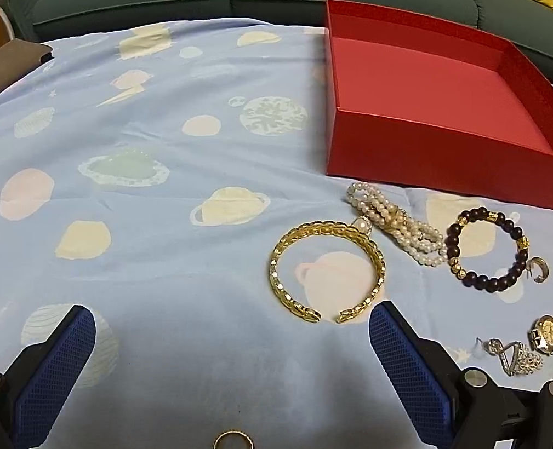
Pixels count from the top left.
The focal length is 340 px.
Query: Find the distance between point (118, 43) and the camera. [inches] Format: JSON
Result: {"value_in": 12.8}
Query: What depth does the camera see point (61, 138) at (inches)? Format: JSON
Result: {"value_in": 9.0}
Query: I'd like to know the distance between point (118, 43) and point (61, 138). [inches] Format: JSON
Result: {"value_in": 6.7}
